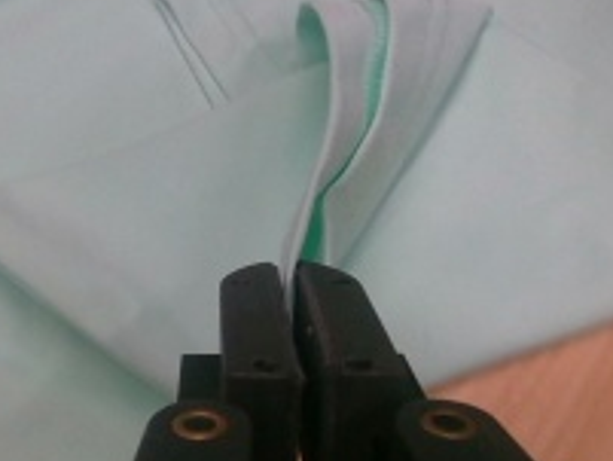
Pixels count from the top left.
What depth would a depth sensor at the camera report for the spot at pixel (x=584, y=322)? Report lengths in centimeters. roughly 14.9 centimeters
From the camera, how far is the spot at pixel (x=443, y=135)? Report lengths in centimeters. roughly 17.1 centimeters
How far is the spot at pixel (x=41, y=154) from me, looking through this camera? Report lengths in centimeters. roughly 16.4 centimeters
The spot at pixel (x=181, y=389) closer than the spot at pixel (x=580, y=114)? yes
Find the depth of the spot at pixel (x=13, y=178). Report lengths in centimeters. roughly 15.9 centimeters
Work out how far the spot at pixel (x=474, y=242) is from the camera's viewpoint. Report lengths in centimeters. roughly 15.7 centimeters
